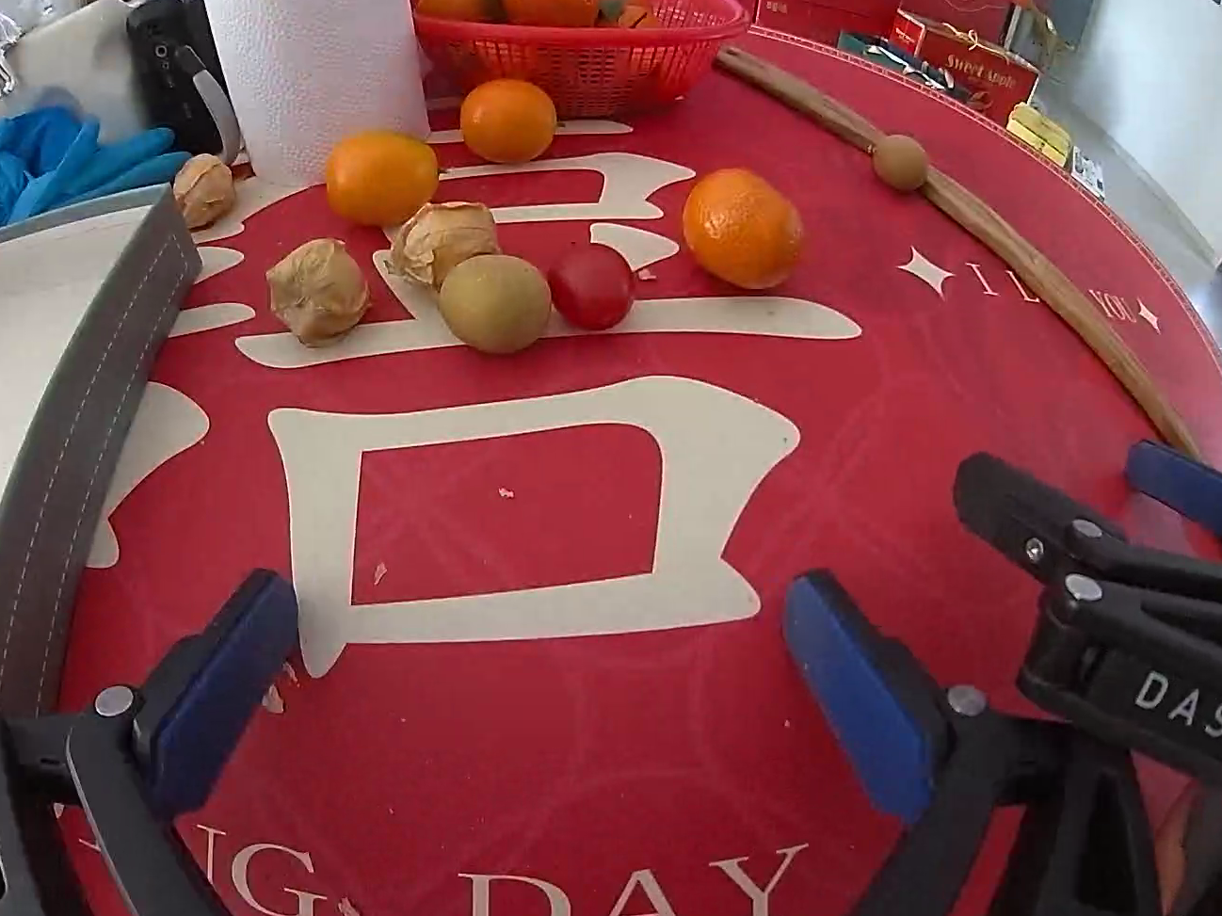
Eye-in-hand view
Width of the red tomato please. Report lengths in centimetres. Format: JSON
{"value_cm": 2.2}
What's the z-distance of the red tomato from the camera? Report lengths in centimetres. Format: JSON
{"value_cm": 14.1}
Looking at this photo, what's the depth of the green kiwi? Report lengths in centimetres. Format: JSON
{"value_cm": 13.3}
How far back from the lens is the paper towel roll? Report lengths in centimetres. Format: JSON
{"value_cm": 15.9}
